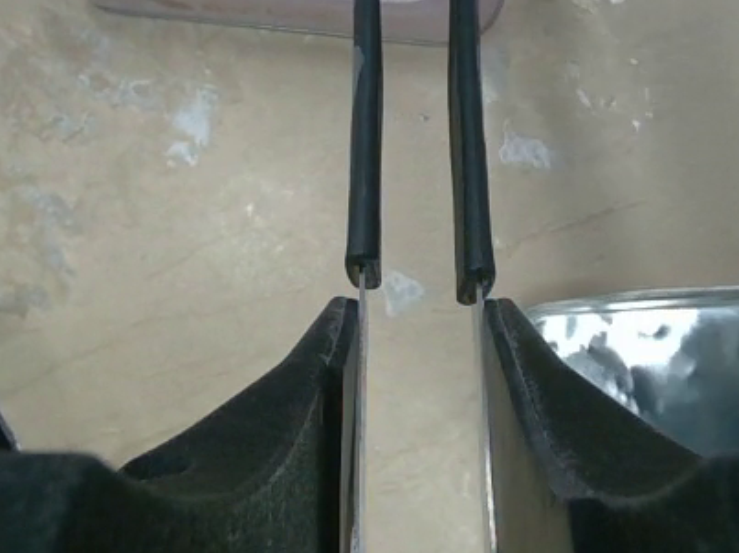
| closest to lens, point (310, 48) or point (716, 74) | point (716, 74) |
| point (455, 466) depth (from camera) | 12 inches |
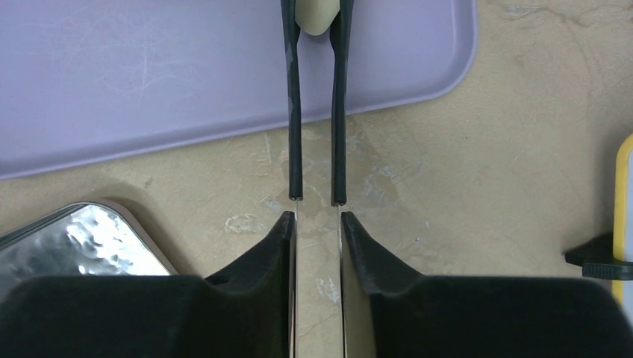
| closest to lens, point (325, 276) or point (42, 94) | point (42, 94) |
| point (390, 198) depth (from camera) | 9 inches |
